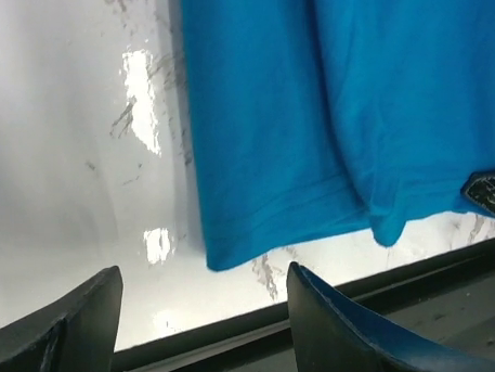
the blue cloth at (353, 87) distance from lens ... 15.6 cm
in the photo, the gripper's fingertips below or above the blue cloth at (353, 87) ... Below
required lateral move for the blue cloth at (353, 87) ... Right
